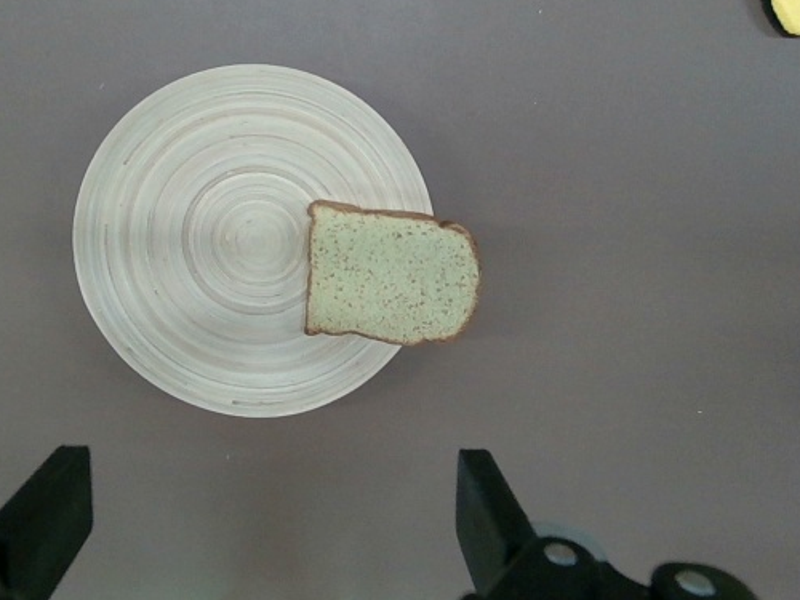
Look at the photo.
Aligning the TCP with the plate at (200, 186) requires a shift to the left.
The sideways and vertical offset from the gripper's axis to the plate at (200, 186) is 8.9 centimetres to the left and 6.4 centimetres up.
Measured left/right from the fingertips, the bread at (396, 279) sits 7.4 centimetres to the right.
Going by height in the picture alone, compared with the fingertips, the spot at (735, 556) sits lower.
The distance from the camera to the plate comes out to 52.7 centimetres.
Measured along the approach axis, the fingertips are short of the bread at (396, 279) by 34.2 centimetres.
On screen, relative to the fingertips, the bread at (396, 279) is higher.
